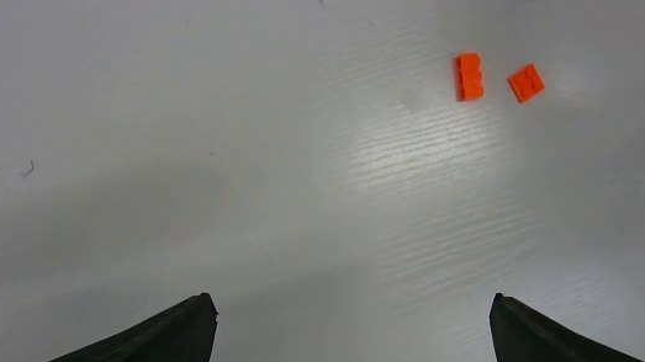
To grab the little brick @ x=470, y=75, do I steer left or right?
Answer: right
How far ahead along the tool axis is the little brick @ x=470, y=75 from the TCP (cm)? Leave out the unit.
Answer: 15.6
